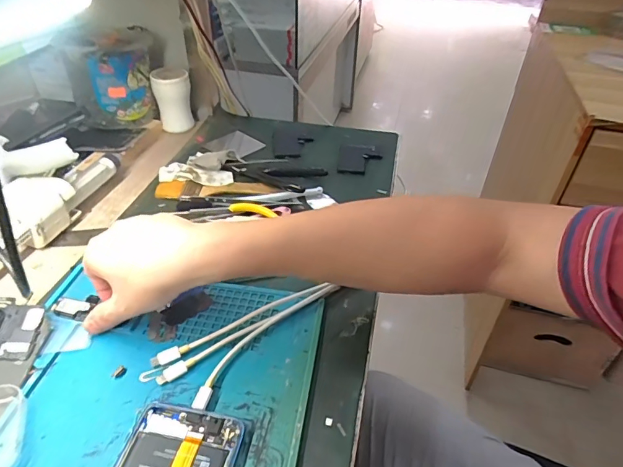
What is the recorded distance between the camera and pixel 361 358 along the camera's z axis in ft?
1.173

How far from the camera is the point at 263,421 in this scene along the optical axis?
311mm

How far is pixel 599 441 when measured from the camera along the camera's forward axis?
1.006 meters

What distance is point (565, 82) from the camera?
0.831 metres

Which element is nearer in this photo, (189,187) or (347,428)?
(347,428)

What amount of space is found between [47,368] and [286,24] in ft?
3.557

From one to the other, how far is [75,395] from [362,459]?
37.7 cm

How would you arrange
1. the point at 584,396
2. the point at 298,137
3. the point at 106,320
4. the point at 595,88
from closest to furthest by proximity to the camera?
the point at 106,320, the point at 298,137, the point at 595,88, the point at 584,396

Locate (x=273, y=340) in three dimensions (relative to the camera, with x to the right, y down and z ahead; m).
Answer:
(-0.032, 0.091, 0.365)

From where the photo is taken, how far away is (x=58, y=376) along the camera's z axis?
0.334m

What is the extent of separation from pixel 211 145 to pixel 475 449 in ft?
1.797

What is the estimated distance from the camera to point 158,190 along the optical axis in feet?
1.715

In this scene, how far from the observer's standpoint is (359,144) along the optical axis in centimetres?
61.7

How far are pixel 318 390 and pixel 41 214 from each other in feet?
1.069

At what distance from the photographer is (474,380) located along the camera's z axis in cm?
117.1

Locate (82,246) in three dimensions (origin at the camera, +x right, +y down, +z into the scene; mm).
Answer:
(-245, 14, 459)

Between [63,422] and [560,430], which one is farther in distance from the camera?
[560,430]

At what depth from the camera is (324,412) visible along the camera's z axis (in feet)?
1.048

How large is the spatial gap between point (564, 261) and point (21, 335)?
1.361ft

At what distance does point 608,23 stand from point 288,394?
1.152 metres

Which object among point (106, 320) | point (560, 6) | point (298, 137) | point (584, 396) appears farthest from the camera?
point (584, 396)

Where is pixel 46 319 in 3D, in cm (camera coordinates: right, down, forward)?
(-22.6, 7.4, 36.7)

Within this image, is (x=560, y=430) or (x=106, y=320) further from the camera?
(x=560, y=430)
